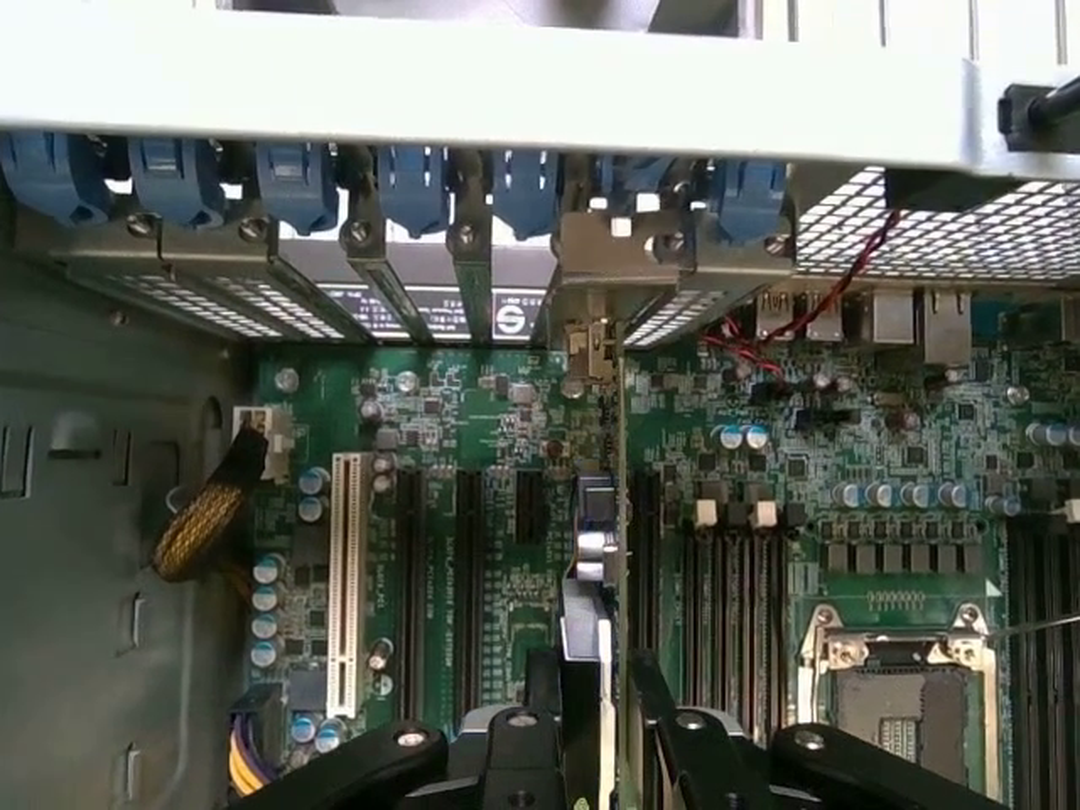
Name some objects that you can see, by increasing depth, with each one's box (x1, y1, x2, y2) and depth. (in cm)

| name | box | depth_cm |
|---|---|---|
| blue plastic clip | [0, 132, 113, 226] | 11.0 |
| blue plastic clip | [128, 138, 224, 230] | 11.2 |
| blue plastic clip | [256, 143, 338, 236] | 11.4 |
| blue plastic clip | [493, 150, 559, 241] | 11.4 |
| blue plastic clip | [378, 147, 449, 238] | 11.5 |
| blue plastic clip | [709, 160, 786, 245] | 11.8 |
| blue plastic clip | [599, 155, 673, 214] | 12.2 |
| black cable bundle | [152, 425, 268, 582] | 16.1 |
| blue capacitor | [290, 714, 317, 744] | 22.0 |
| white PCI slot | [327, 452, 371, 719] | 22.0 |
| blue capacitor | [314, 719, 346, 754] | 22.2 |
| black PCIe slot | [397, 469, 429, 719] | 22.9 |
| red wire | [702, 211, 901, 378] | 23.4 |
| black PCIe slot | [454, 471, 486, 719] | 23.4 |
| black PCIe slot | [628, 469, 663, 650] | 23.5 |
| black memory slot | [682, 528, 704, 705] | 23.6 |
| black PCIe slot | [1009, 520, 1080, 810] | 24.5 |

